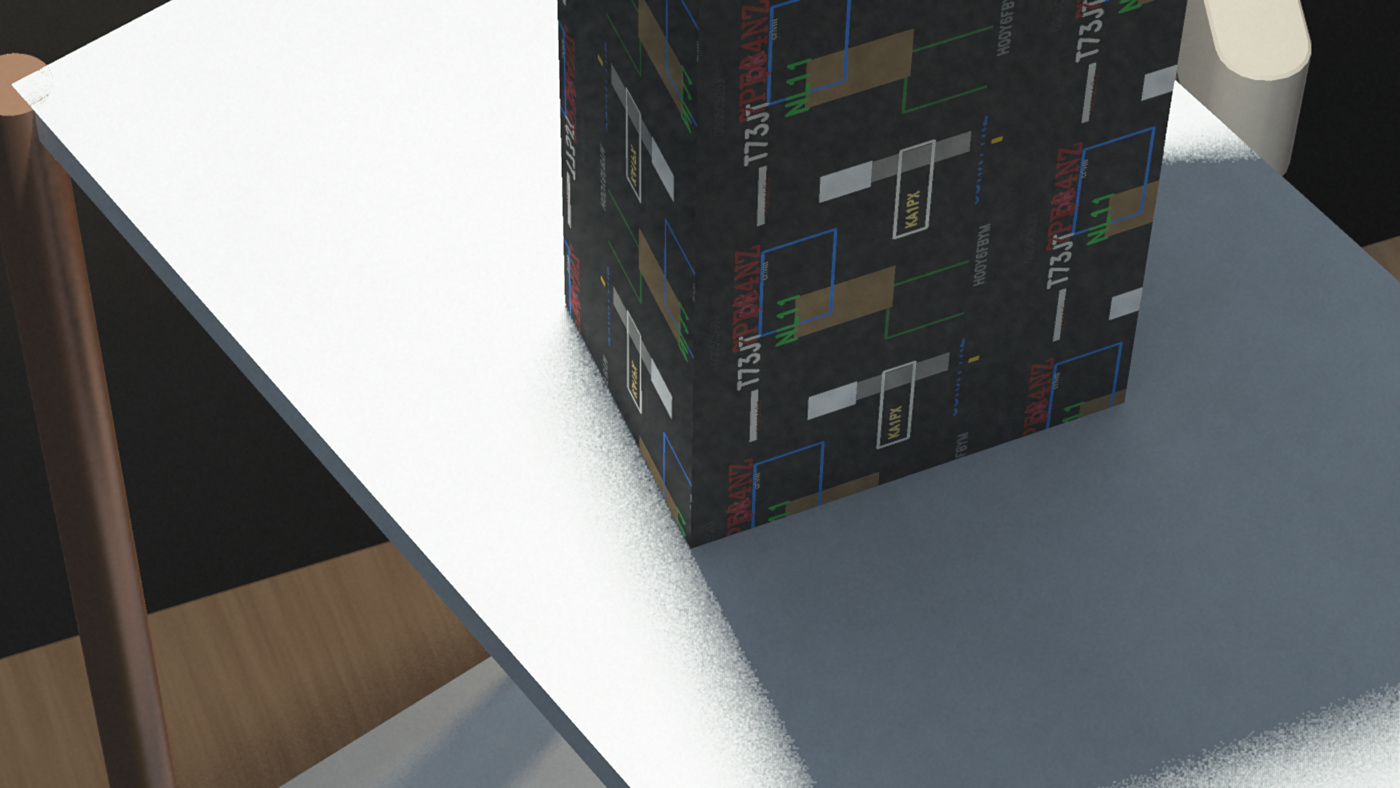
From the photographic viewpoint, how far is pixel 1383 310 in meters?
0.752

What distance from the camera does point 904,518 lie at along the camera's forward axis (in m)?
0.722

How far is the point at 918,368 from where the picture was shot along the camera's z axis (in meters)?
0.702

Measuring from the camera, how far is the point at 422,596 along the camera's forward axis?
143.8 cm

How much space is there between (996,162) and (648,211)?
0.059 meters

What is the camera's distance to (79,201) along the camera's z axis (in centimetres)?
137.8

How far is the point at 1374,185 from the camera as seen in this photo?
1666mm

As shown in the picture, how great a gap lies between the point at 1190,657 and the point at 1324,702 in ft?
0.080

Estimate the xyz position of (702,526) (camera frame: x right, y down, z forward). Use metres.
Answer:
(0.000, 0.024, 0.712)

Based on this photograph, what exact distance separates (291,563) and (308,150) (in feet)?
2.709

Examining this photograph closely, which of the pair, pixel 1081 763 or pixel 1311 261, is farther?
pixel 1311 261

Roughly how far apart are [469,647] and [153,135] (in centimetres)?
66.4

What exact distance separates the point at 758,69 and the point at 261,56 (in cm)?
19.3

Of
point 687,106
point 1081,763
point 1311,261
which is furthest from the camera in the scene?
point 1311,261

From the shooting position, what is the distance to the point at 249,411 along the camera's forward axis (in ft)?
4.929

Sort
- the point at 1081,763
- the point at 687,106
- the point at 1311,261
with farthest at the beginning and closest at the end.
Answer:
the point at 1311,261
the point at 1081,763
the point at 687,106

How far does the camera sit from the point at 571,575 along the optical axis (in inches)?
28.09

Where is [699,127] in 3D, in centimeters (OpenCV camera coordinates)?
(0.0, -4.2, 62.6)

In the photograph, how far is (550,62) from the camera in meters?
0.788

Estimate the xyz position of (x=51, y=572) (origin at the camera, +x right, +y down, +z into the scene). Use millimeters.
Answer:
(-248, 68, 1533)

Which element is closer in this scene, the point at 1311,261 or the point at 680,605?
the point at 680,605

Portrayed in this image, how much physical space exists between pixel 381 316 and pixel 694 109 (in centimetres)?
14.1
